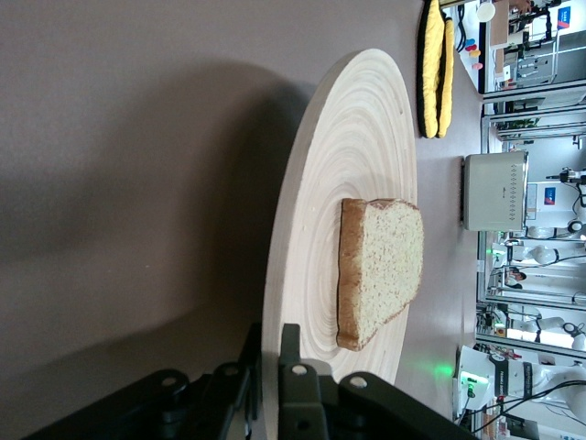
The toast near (385, 266) is how far from the spot at (252, 280)? [millimeters]
Answer can't see it if you can't see it.
Answer:
122
Where in the image can you see the plate? Answer can't see it if you can't see it.
Answer:
(356, 137)
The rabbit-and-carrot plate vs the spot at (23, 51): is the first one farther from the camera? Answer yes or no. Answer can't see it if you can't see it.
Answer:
can't see it
